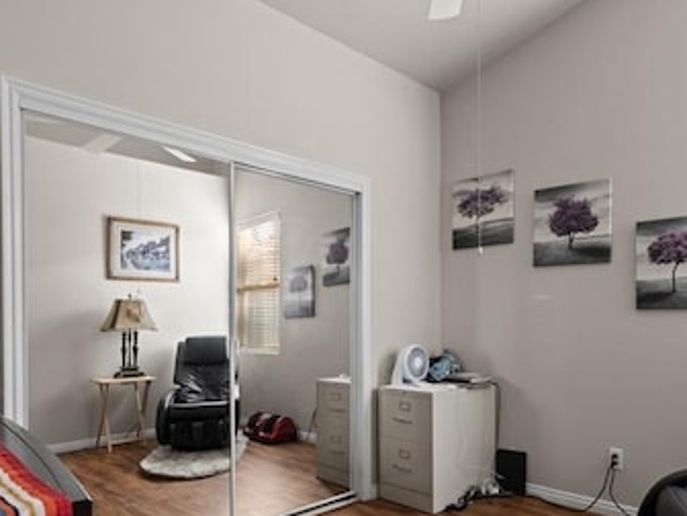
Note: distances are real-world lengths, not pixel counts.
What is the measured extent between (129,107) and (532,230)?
2309 mm

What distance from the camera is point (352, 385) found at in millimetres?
3431

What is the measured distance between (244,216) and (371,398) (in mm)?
1384

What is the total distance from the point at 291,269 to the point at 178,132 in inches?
37.7

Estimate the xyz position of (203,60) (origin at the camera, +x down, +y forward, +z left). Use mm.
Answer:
(-931, 2884, 644)

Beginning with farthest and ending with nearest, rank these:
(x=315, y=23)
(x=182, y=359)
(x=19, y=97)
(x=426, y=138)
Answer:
(x=426, y=138)
(x=315, y=23)
(x=182, y=359)
(x=19, y=97)

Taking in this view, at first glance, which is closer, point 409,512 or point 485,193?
point 409,512

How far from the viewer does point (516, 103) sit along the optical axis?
3.57 metres

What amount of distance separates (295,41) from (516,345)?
2.24m

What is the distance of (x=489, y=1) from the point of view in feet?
10.5

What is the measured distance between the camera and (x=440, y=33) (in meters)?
3.45

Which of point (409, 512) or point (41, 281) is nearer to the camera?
point (41, 281)

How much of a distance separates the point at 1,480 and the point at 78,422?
187 centimetres

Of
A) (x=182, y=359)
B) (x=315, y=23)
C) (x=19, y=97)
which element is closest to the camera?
(x=19, y=97)

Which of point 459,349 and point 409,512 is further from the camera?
point 459,349

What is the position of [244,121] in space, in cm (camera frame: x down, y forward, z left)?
(-68, 301, 48)

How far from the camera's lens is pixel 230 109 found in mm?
2962

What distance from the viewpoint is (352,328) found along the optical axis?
3.45 m

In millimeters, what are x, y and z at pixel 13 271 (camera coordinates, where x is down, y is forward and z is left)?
(71, 2258, 1221)

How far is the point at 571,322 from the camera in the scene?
10.3 feet

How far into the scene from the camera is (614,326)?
116 inches

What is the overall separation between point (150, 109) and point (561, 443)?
9.38 feet

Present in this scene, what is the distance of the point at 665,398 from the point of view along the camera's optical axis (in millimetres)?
2688
